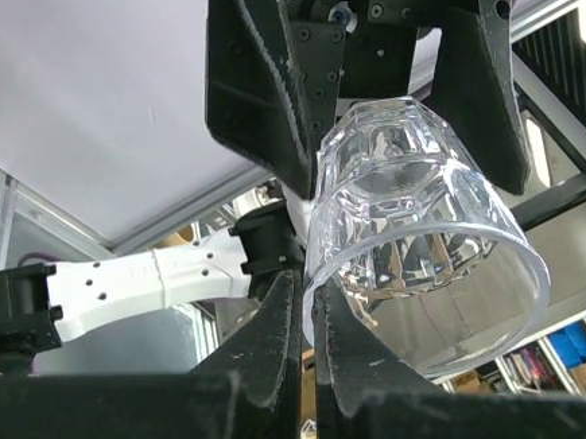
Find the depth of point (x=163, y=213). The range from the camera to point (x=163, y=213) is 0.898 meters.
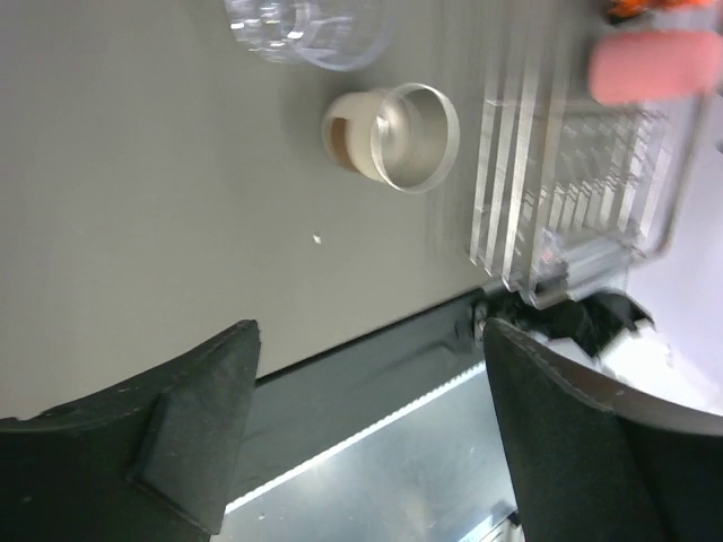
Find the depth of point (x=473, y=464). The range from the camera to point (x=473, y=464) is 0.690 meters.
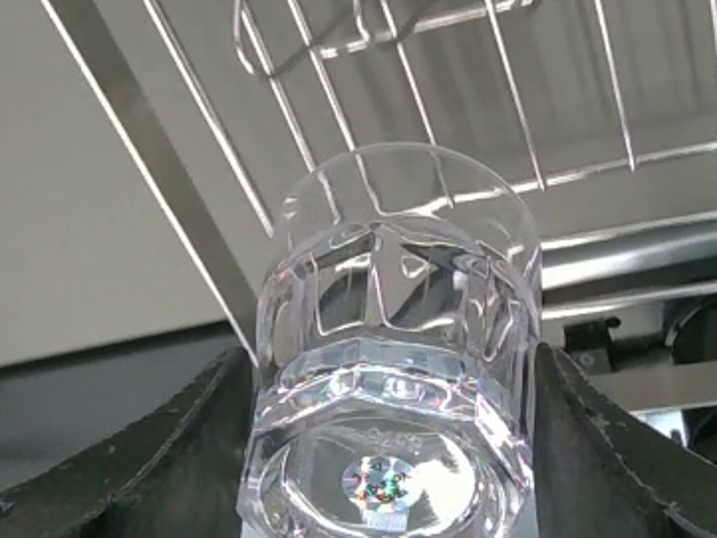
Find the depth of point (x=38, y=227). The range from the camera to point (x=38, y=227) is 0.349 meters.
